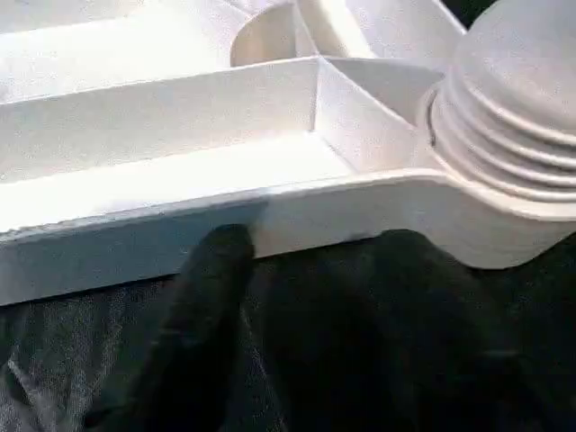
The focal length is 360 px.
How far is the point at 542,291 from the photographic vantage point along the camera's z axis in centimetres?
13.5

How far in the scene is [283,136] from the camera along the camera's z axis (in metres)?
0.194

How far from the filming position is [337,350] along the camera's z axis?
0.127 m

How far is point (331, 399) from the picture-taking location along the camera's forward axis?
119 mm

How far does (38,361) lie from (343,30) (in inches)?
9.80

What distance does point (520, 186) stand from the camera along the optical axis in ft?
0.354

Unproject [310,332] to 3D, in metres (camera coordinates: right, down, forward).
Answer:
(0.008, 0.042, 0.130)

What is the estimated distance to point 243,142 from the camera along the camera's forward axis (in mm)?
194

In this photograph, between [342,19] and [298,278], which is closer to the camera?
[298,278]

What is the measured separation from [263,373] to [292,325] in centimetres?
1.9

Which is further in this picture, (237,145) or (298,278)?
(237,145)

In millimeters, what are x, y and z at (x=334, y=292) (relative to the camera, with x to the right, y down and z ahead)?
(18, 28, 137)

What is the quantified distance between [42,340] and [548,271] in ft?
0.645

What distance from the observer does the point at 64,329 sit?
0.135 m

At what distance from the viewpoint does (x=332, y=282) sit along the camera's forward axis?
5.47 inches
